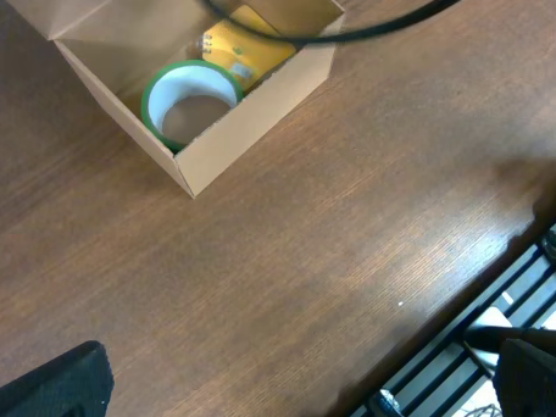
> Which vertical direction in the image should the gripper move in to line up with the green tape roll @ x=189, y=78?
Up.
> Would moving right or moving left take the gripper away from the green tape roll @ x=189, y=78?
Right.
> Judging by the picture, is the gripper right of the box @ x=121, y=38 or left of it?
Right.
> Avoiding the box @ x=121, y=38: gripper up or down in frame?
Down.
